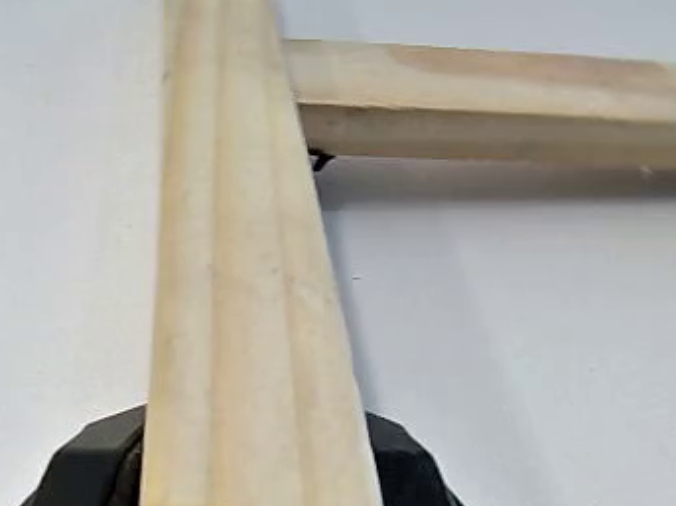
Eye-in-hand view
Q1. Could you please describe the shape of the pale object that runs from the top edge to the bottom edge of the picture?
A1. It is long, straight and narrow, like a bar.

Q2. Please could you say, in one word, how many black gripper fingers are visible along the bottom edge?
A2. Two

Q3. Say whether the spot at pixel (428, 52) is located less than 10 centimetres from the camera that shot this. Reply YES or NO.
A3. NO

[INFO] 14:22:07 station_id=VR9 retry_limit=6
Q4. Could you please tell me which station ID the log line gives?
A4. Station ID VR9

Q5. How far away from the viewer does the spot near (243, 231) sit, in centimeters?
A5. The spot near (243, 231) appears at a camera distance of 9.3 centimetres.

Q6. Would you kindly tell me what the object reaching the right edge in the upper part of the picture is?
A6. It is a piece of pale wood.

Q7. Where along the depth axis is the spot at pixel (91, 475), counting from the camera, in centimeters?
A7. The spot at pixel (91, 475) has a depth from the camera of 5.8 centimetres.

